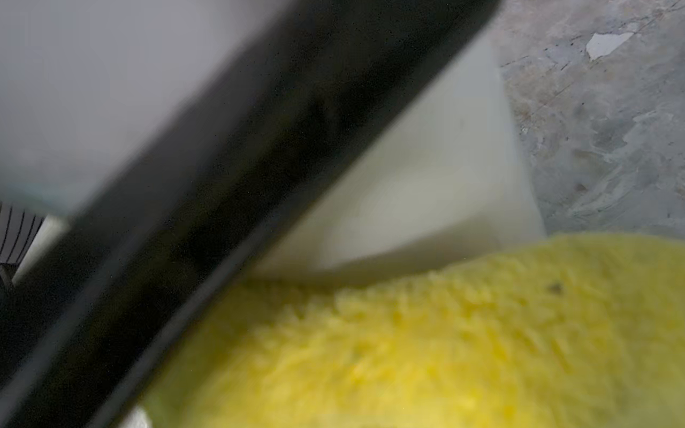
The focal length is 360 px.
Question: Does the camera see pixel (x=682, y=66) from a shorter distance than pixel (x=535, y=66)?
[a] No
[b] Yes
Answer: b

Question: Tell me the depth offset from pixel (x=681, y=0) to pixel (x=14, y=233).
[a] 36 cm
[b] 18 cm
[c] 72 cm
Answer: a

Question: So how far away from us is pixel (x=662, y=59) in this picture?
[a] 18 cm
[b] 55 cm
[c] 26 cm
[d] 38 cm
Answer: a

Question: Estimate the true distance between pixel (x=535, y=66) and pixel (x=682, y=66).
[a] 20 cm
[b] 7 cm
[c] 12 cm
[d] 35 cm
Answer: b

